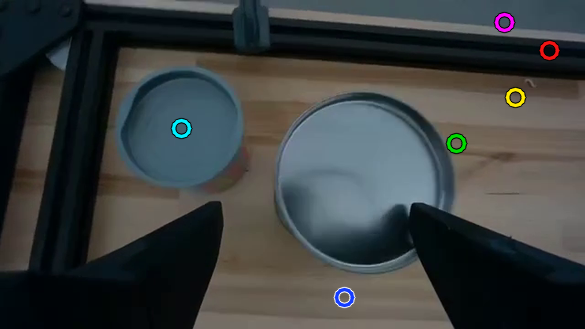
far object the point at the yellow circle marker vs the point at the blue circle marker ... The point at the yellow circle marker
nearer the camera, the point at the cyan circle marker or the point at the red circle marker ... The point at the cyan circle marker
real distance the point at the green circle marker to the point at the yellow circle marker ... 6cm
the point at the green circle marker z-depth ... 22cm
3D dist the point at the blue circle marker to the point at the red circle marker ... 24cm
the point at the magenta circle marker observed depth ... 23cm
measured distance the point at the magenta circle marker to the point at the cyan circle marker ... 25cm
